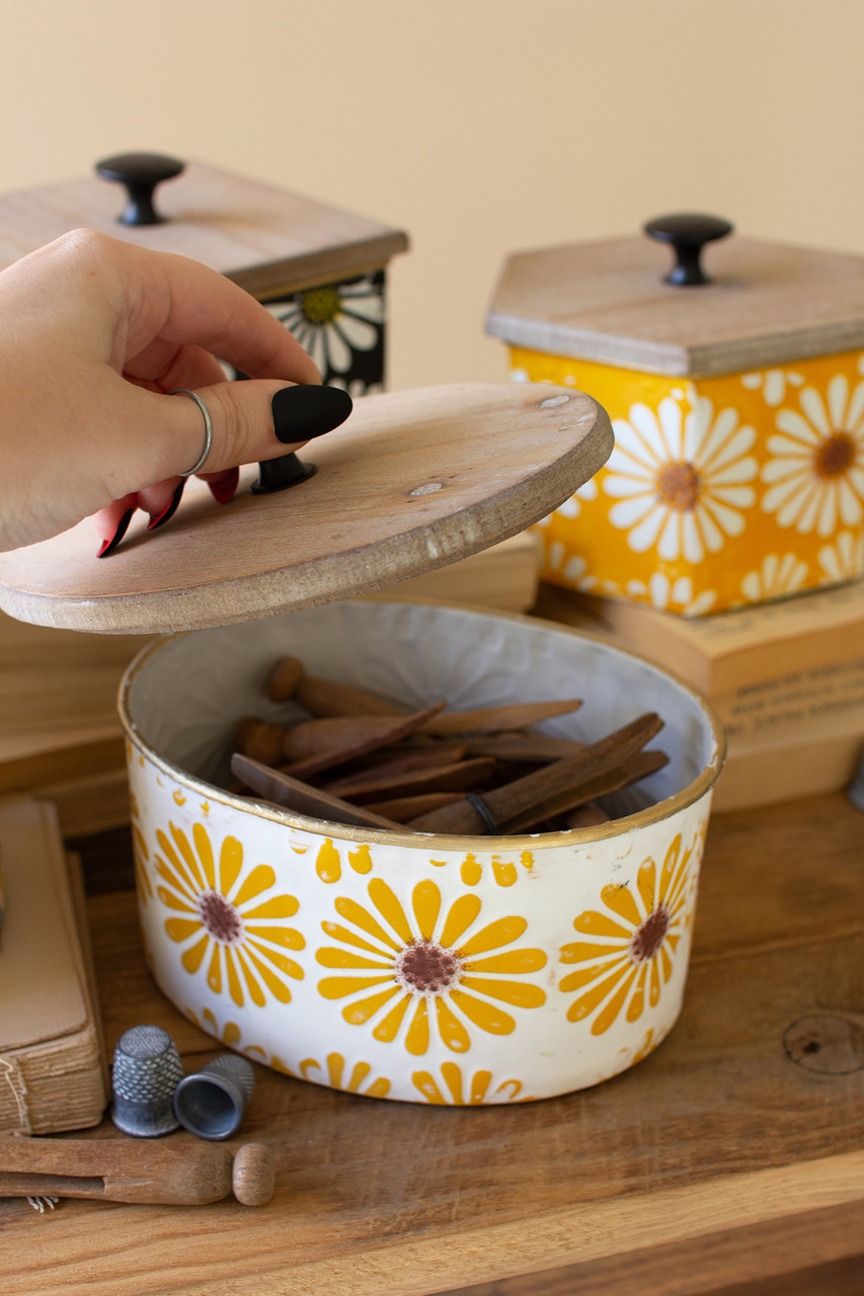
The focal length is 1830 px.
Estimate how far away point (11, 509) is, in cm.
44.4
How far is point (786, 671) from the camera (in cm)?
67.4
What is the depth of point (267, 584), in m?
0.442
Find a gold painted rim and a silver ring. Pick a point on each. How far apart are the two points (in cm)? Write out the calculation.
Gold painted rim: at (439, 837), depth ≈ 49.6 cm
Silver ring: at (206, 429), depth ≈ 47.0 cm
Offset in the image plane ≈ 12.3 cm
Depth offset = 49.6 − 47.0 = 2.6 cm
Total distance = √(offset in the image plane² + depth offset²) = √(12.3² + 2.6²) = 12.6 cm
